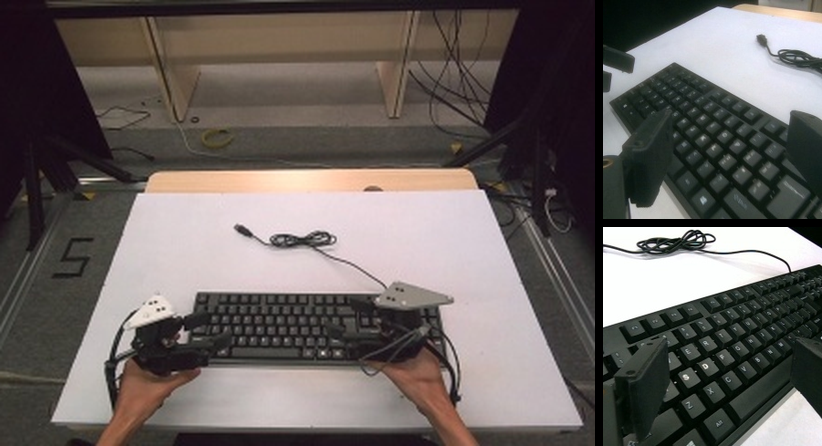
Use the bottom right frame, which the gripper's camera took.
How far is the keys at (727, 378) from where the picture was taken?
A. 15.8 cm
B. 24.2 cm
A.
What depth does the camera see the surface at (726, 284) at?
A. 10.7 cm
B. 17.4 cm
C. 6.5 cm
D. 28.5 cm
D.
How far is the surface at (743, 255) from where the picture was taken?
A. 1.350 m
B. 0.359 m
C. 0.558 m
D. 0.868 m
B.
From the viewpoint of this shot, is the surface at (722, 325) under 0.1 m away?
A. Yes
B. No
B.
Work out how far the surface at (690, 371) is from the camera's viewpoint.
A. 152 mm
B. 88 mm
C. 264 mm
A.
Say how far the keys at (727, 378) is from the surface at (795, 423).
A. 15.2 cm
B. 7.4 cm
B.
